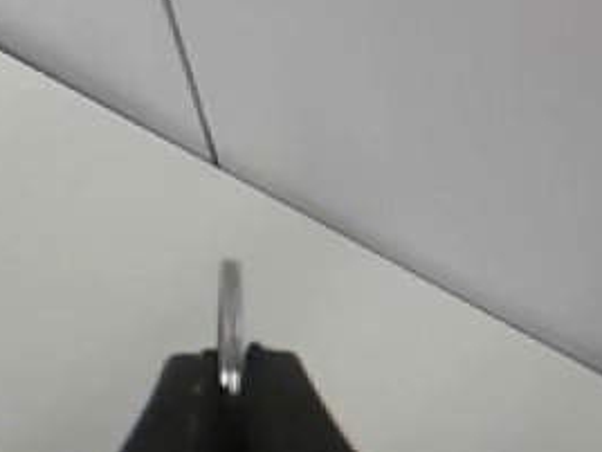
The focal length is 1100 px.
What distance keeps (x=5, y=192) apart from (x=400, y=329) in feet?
0.632

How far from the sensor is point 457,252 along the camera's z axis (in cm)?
37.8

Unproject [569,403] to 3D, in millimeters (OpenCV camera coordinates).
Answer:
(84, 56, 354)

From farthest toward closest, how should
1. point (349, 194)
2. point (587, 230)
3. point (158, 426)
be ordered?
1. point (349, 194)
2. point (587, 230)
3. point (158, 426)

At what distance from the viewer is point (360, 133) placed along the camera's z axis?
37.2cm

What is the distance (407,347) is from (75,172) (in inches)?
6.92

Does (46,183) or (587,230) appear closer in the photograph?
(587,230)

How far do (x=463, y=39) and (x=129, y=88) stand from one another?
21.7cm

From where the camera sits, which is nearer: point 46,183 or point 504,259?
point 504,259

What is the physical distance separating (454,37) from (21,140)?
256 mm

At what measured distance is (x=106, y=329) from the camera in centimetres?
41.1

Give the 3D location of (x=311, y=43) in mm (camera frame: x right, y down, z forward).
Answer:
(3, -59, 356)

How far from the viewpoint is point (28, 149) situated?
49.0 cm

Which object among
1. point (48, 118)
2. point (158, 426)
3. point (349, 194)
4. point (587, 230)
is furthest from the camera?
point (48, 118)

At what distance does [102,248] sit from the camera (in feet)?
1.445

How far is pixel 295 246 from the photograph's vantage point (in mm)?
420

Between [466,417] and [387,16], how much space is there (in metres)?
0.131

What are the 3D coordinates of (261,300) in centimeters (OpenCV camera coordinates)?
(-1.5, 2.7, 40.6)

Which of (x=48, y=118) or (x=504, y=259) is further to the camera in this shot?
(x=48, y=118)

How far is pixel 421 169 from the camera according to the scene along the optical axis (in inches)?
14.20

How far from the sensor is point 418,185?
0.368 metres

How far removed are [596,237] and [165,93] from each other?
8.14 inches

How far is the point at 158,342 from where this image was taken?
40.2 centimetres
